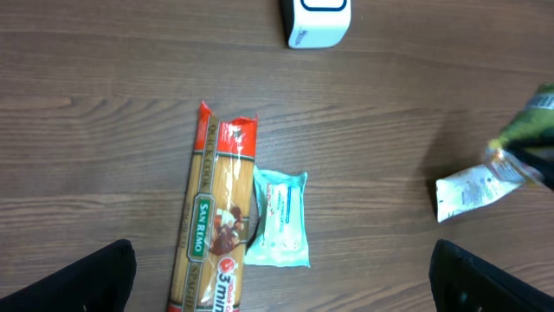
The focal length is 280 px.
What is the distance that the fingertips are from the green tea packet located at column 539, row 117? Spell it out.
thirty-nine centimetres
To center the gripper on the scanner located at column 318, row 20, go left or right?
right
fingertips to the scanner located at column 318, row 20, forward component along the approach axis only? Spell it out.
thirty-seven centimetres
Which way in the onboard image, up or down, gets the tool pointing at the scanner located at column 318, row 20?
up
